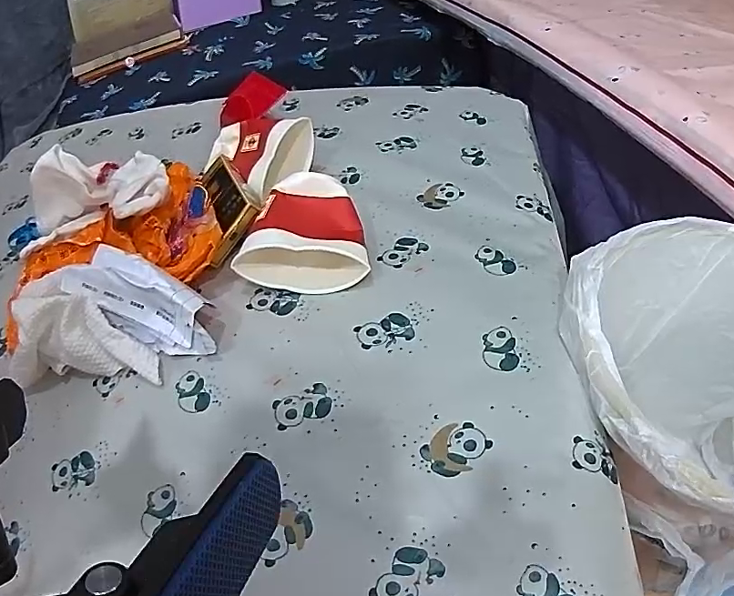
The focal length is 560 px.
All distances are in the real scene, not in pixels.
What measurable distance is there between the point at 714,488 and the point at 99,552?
1.063 ft

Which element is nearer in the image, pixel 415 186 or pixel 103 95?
pixel 415 186

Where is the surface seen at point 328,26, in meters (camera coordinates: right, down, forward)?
(-0.088, -0.464, 0.902)

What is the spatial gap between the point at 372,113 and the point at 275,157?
166 mm

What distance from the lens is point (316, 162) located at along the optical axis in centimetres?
50.2

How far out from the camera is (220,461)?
297mm

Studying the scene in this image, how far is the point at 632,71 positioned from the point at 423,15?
0.52m

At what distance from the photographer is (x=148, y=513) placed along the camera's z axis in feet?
0.91

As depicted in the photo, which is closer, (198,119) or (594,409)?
(594,409)

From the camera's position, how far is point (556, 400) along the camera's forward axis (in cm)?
29.4

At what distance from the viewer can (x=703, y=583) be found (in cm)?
25.7

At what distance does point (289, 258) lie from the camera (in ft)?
1.20

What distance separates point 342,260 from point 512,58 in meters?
0.67

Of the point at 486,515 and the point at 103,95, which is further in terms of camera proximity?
the point at 103,95

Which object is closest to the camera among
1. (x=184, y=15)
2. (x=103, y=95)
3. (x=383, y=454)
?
(x=383, y=454)

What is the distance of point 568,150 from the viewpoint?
0.83 meters

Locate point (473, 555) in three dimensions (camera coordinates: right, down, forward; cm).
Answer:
(4.5, 12.1, 24.2)

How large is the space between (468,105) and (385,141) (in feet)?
0.39

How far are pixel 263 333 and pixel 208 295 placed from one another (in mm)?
61

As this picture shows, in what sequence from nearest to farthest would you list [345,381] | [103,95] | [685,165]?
[345,381], [685,165], [103,95]

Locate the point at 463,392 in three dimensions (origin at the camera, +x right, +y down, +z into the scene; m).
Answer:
(0.053, 0.053, 0.309)

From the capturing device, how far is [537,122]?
87.9 centimetres

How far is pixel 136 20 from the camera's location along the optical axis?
94.0 centimetres
